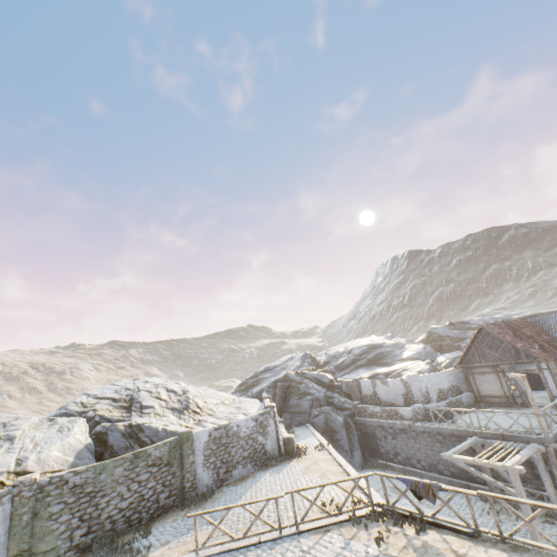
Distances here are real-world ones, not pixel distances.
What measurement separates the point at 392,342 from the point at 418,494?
32.4 meters

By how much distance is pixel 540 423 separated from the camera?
14.2m

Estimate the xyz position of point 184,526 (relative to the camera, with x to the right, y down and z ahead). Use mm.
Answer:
(-3957, 10377, 11672)

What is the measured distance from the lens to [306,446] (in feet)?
63.7

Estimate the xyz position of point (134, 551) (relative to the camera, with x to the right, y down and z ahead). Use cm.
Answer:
(-517, 979, 999)

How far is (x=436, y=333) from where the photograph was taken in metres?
40.9

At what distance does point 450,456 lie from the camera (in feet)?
47.7

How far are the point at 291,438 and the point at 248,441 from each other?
2879mm

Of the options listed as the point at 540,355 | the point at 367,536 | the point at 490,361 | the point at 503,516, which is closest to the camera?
the point at 367,536

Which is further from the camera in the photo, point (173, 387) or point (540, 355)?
point (173, 387)

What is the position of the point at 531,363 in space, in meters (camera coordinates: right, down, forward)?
(17.42, 5.85, 19.19)

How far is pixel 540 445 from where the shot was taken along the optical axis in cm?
1424

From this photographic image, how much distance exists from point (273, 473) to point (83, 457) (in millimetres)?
10031

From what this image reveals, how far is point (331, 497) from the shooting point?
11875 millimetres

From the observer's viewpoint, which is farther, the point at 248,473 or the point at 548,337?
the point at 548,337

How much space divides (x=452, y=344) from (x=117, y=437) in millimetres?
39838

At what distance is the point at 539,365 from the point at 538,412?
630cm

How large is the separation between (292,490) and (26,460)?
11.7 metres

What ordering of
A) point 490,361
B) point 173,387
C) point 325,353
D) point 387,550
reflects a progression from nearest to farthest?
point 387,550 → point 490,361 → point 173,387 → point 325,353

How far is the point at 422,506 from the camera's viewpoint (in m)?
15.8

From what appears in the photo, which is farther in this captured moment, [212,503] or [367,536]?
[212,503]

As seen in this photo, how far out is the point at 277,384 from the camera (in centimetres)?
2998

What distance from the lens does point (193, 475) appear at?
1422cm
